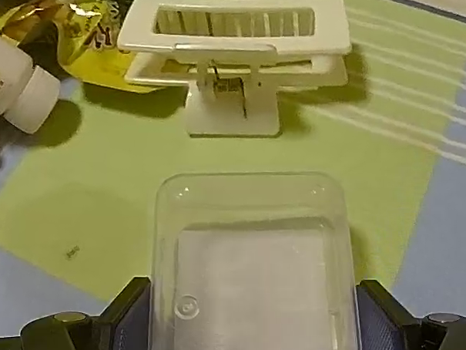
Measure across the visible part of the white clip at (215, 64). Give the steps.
Actual size ≈ 8.3 cm
Opposite edges: (131, 64), (344, 66)
Size in the image = √((344 − 131)² + (66 − 64)²) = 213 px
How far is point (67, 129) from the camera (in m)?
0.23
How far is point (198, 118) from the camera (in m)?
0.22
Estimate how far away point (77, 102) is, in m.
0.23
